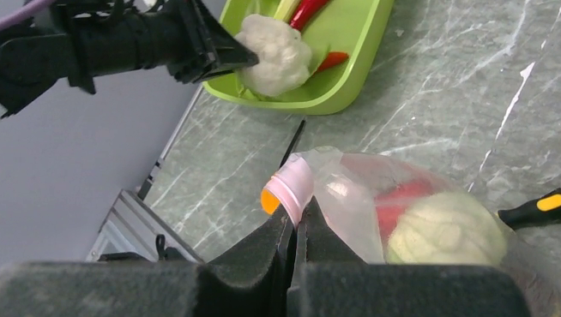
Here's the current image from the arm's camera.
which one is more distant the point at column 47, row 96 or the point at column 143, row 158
The point at column 143, row 158.

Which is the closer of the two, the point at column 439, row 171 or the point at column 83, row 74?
The point at column 83, row 74.

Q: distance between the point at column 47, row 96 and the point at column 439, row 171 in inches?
23.3 inches.

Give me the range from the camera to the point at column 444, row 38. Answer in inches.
18.5 inches.

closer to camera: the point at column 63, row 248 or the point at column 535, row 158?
The point at column 535, row 158.

